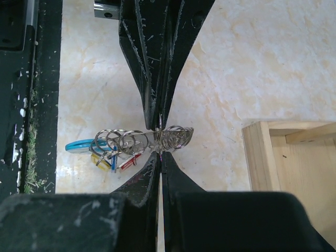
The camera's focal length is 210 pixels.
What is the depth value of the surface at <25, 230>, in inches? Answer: about 1.2 in
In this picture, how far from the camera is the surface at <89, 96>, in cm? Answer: about 32.1 cm
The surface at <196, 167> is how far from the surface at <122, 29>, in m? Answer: about 0.246 m
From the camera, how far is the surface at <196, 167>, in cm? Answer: about 33.8 cm
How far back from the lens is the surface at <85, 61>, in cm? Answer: about 33.4 cm
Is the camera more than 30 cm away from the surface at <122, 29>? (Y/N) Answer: N
